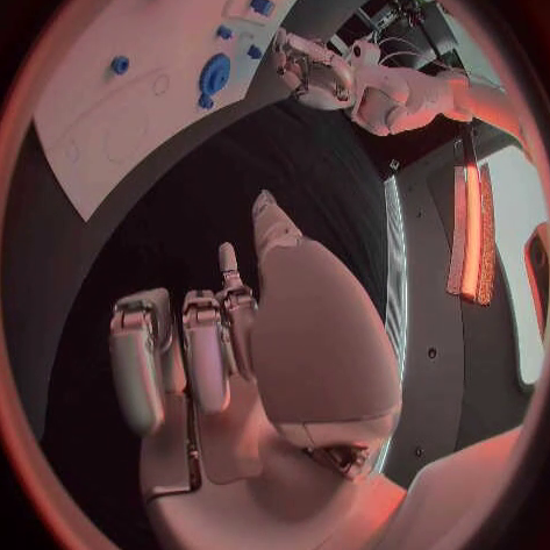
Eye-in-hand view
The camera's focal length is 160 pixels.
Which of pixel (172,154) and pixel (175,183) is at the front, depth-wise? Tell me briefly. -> Closer: pixel (172,154)
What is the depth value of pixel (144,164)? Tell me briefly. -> Its depth is about 178 millimeters.
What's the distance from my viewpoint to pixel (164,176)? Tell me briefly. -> Somewhere near 257 millimeters.
